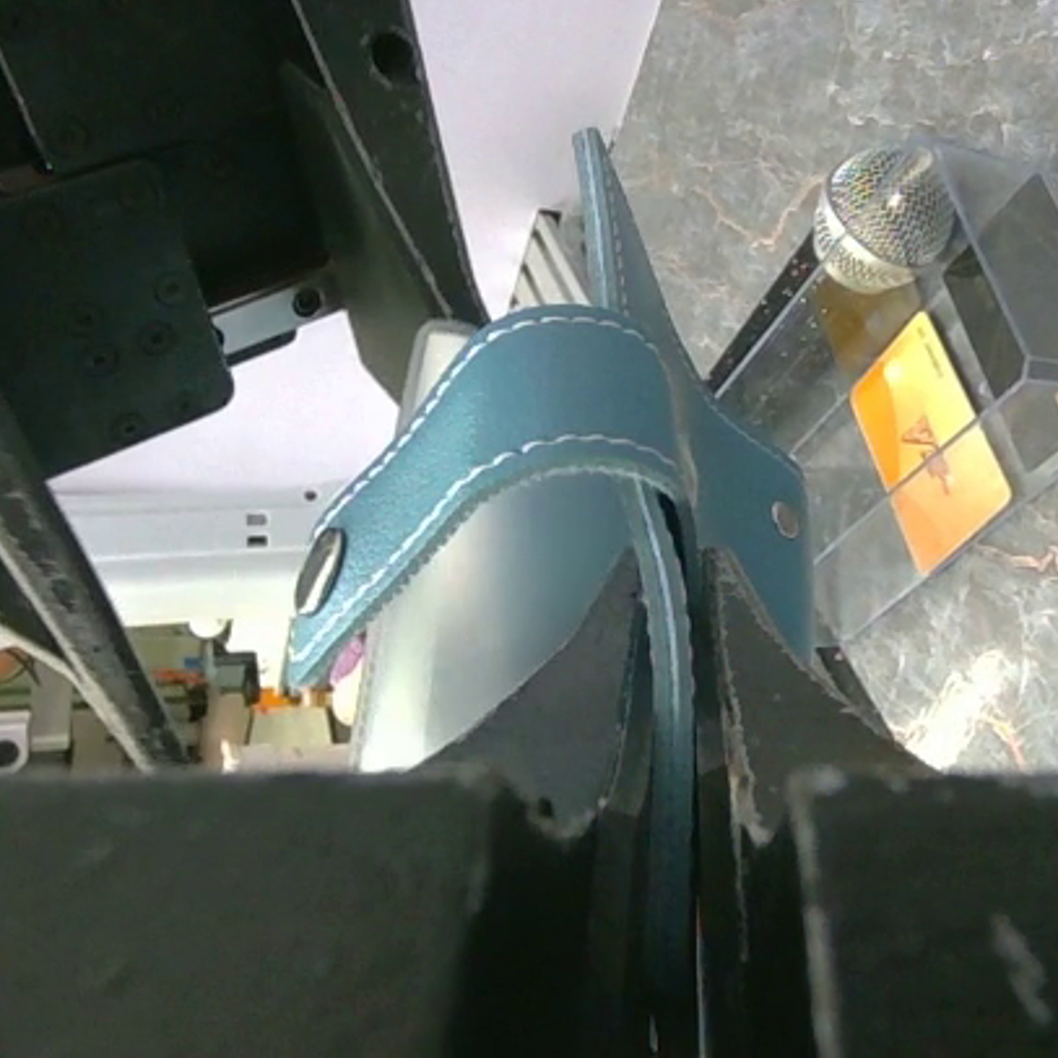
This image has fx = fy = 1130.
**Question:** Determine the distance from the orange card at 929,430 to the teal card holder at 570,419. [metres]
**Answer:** Approximately 0.344 metres.

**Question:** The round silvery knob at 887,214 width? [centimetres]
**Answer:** 5.2 centimetres or so.

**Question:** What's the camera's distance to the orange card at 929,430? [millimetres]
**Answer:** Around 429 millimetres.

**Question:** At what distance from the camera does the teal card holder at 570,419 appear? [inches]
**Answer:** 4.0 inches.

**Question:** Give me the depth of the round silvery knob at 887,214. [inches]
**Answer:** 15.8 inches or so.

